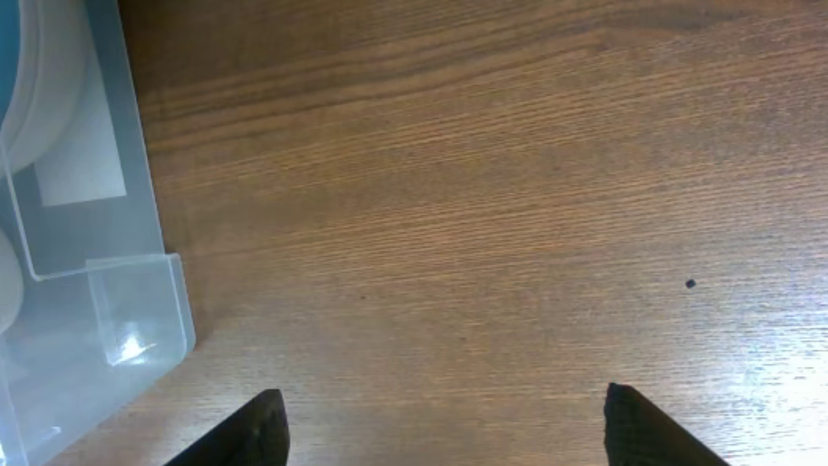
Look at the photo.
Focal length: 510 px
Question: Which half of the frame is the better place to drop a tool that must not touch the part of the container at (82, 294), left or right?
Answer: right

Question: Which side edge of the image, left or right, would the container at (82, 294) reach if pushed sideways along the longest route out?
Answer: right

